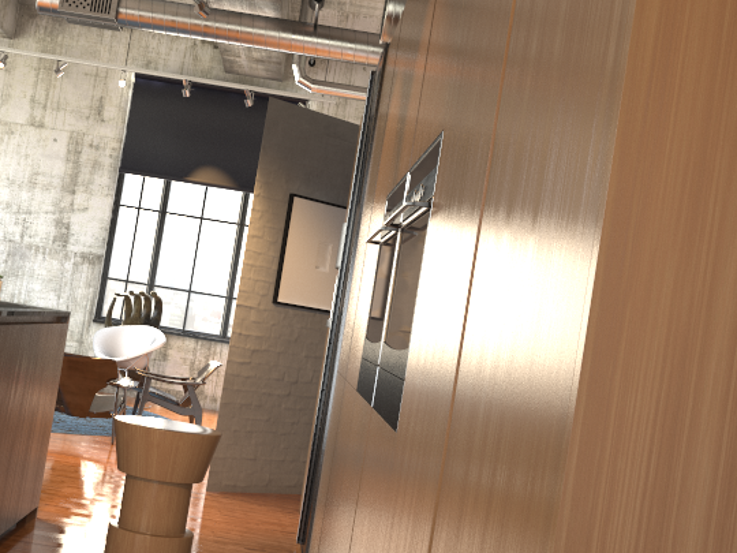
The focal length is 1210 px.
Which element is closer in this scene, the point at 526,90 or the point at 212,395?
the point at 526,90

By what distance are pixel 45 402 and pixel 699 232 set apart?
6011 millimetres

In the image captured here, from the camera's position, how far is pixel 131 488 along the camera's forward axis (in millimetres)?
4409

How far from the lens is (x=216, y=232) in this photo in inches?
662

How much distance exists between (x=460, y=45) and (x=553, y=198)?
4.97 feet

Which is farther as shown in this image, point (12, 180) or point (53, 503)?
point (12, 180)

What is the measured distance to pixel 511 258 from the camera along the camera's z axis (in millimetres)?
1893

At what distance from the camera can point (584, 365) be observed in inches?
53.5

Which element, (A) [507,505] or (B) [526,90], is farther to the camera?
(B) [526,90]

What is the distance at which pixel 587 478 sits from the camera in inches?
53.4

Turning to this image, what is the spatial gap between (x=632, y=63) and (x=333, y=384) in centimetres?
538

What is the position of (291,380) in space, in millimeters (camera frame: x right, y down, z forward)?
(-633, 848, 9874)

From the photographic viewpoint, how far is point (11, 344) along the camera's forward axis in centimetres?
577

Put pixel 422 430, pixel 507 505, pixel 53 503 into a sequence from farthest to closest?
pixel 53 503 > pixel 422 430 > pixel 507 505

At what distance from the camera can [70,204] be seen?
1660 centimetres

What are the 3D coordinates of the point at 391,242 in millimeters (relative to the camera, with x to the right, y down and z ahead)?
(79, -123, 4381)

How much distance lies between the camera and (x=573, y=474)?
135 cm

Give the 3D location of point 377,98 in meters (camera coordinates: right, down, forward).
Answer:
(0.05, -0.98, 6.73)

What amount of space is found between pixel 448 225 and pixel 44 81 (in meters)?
14.9

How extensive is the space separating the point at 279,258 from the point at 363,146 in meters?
2.37

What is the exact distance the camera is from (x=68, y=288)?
1656cm

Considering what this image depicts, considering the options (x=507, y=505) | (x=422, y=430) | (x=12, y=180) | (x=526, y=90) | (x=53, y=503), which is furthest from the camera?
(x=12, y=180)

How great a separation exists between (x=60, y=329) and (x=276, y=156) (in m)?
3.05
